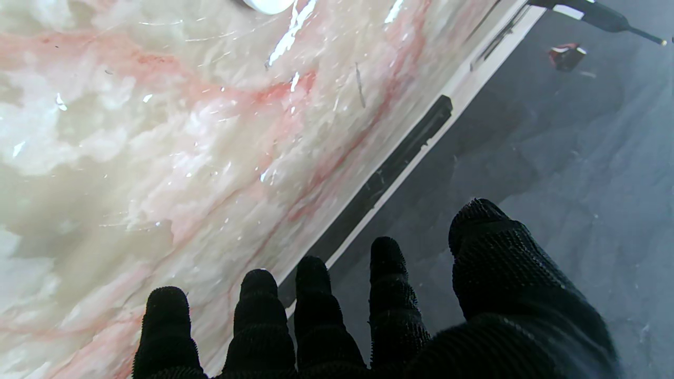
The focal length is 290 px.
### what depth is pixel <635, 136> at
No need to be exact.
0.49 meters from the camera.

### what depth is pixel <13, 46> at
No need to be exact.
0.10 meters from the camera.

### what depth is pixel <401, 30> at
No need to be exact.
0.34 meters from the camera.

